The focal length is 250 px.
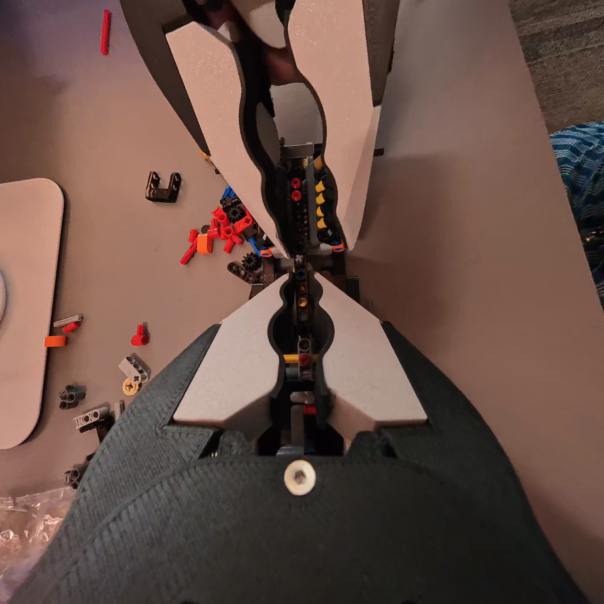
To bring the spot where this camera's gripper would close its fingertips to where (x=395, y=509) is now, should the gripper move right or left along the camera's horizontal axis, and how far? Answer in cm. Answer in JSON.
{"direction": "right", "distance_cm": 1.6}

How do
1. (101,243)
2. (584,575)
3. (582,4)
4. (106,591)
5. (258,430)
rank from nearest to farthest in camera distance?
(106,591)
(258,430)
(584,575)
(101,243)
(582,4)

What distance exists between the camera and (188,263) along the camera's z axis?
7.76 inches

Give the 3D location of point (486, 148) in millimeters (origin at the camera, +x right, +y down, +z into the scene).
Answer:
(126, -105, 173)

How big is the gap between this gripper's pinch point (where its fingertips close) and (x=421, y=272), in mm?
81

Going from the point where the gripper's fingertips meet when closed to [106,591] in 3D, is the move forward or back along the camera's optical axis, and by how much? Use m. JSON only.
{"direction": "back", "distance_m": 0.115}

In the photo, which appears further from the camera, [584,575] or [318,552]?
[584,575]

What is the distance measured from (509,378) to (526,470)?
1.98 inches

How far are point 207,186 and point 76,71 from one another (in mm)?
196

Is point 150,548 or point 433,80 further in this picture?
point 433,80

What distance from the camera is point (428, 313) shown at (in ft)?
0.538

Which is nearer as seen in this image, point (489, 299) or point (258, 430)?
point (258, 430)

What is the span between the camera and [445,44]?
0.188 m

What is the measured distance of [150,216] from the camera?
0.684 feet

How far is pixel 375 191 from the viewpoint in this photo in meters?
0.181

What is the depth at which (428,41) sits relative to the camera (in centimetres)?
19.0

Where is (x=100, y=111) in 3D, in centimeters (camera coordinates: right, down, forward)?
(-18.6, -17.5, 23.3)

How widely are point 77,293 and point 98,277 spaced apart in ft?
0.074

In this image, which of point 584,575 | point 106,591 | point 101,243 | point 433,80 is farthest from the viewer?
point 101,243

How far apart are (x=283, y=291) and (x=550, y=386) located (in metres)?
0.165

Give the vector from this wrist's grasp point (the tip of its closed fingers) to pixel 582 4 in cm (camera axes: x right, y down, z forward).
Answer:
(104.3, -109.1, 79.1)

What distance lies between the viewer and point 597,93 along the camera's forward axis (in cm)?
89.1

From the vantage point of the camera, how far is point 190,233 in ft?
0.638

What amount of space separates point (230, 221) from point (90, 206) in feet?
0.435

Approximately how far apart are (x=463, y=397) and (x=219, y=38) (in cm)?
14.3

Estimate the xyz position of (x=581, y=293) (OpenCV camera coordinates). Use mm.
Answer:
(167, -5, 152)

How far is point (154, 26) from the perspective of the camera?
0.304 ft
